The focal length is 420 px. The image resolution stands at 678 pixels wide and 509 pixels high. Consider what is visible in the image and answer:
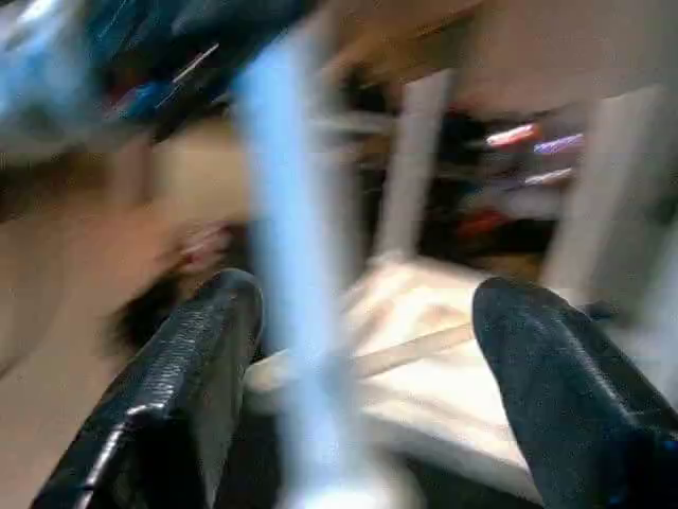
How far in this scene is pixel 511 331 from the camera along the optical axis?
8.6 cm

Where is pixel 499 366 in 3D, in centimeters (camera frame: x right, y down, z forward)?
(3.4, 2.3, 9.0)

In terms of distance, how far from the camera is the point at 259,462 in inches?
15.05

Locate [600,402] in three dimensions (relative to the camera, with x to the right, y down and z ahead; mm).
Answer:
(38, 21, 61)

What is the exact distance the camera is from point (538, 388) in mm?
75

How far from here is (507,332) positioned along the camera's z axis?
0.087 m

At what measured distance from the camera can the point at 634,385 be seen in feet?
0.203

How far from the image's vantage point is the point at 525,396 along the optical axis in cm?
8.0

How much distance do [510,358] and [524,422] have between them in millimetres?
12

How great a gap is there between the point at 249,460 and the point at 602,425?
1.249 ft

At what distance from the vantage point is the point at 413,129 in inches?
32.51

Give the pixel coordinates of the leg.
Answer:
[291, 309]

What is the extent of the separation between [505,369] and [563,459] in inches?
0.85

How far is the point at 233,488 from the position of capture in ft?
1.162

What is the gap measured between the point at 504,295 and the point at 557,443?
3.1cm
